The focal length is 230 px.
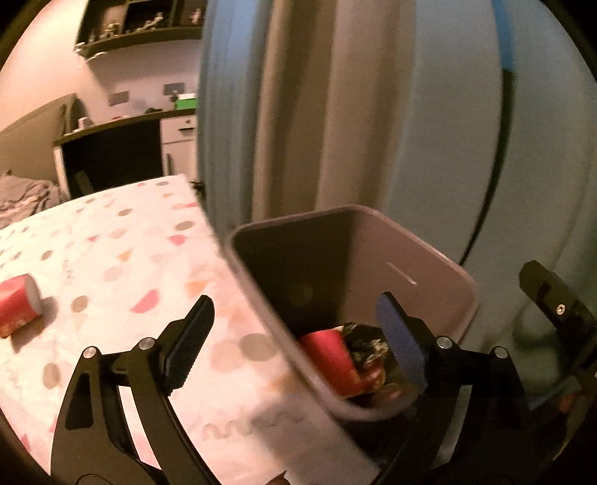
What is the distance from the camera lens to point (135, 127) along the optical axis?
952mm

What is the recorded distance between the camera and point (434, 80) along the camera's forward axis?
187 millimetres

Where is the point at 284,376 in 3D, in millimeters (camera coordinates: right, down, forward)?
(-9, 106, 152)

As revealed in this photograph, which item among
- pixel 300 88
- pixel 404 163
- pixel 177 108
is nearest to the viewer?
pixel 404 163

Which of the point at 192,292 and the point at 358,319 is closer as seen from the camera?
the point at 192,292

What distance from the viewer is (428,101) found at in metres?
0.207

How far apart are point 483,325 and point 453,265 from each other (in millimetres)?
88

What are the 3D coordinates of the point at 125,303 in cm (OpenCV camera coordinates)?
(-17.9, 6.8, 18.2)

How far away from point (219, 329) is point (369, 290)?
0.260 metres

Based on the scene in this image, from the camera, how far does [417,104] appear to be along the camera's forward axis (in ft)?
0.730

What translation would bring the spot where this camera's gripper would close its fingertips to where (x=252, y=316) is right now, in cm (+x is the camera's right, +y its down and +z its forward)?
(-4.0, 3.7, 6.8)

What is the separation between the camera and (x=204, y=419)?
11.2 cm

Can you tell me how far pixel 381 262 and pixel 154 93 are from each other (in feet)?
6.140

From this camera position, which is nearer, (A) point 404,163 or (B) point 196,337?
(B) point 196,337

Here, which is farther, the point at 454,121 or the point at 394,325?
the point at 454,121

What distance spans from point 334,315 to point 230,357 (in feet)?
1.035

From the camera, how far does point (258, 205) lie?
0.451 metres

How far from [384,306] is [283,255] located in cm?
20.0

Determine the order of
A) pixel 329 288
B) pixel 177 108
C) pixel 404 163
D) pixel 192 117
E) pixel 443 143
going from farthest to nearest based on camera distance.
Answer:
1. pixel 177 108
2. pixel 192 117
3. pixel 329 288
4. pixel 404 163
5. pixel 443 143

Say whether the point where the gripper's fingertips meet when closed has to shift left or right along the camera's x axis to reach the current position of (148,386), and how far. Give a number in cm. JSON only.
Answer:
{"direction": "left", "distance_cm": 4.5}

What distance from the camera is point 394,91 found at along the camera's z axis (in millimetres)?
248

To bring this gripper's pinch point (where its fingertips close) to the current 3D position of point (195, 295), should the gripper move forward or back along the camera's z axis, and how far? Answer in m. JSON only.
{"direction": "forward", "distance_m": 0.079}

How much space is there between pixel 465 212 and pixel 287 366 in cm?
25.2

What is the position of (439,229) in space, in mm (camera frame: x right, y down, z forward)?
(183, -11, 250)

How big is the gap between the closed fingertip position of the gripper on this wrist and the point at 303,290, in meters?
0.234

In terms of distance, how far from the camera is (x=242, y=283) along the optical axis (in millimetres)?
202

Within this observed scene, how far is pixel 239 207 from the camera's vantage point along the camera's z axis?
22.14 inches
